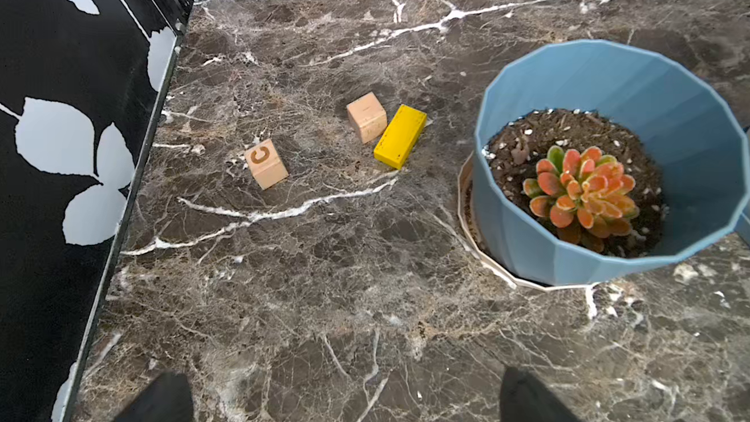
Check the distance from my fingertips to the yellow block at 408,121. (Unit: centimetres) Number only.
30
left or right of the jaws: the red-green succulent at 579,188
right
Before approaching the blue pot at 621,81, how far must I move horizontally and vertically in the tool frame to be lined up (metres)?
0.19 to the right and 0.02 up
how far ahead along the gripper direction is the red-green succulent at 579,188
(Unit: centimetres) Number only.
14
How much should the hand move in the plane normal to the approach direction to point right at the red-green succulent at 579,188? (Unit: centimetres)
14 to the right and 3 down
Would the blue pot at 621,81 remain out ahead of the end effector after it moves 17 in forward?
No.
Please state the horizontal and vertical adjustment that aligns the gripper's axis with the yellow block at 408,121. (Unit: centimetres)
6 to the right and 4 down
